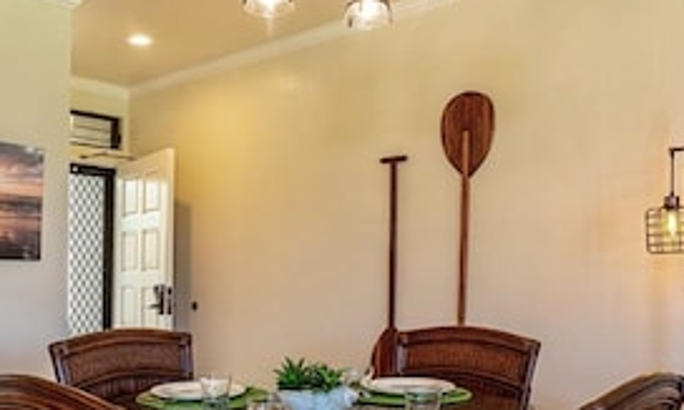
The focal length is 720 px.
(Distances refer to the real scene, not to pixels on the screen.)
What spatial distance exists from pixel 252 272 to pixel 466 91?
1.85 metres

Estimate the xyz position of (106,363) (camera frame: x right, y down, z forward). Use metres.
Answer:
(-0.79, 0.53, 2.31)

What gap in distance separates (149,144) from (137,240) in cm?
79

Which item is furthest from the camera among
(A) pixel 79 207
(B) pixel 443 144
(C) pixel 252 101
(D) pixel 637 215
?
(A) pixel 79 207

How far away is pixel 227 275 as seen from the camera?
496 centimetres

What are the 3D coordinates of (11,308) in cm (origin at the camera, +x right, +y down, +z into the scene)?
(-171, 53, 355)

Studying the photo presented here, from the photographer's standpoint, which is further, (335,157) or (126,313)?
(126,313)

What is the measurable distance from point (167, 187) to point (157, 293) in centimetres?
74

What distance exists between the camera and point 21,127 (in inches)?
144

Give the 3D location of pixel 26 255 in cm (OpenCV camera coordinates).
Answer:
(-164, 27, 361)

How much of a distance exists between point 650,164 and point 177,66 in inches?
128

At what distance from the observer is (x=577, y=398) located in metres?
3.40

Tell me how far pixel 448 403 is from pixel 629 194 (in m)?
1.65

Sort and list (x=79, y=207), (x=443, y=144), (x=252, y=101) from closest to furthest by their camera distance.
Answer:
(x=443, y=144) < (x=252, y=101) < (x=79, y=207)

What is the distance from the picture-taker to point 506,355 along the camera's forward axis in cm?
247

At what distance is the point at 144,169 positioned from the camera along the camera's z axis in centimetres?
525

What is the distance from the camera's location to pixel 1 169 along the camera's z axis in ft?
11.6

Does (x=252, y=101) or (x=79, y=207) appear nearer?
(x=252, y=101)

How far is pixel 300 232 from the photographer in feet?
14.9

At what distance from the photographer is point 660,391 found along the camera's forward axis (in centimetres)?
146

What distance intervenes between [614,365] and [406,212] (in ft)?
4.42

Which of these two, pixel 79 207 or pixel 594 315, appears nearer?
pixel 594 315

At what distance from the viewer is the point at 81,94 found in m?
5.53
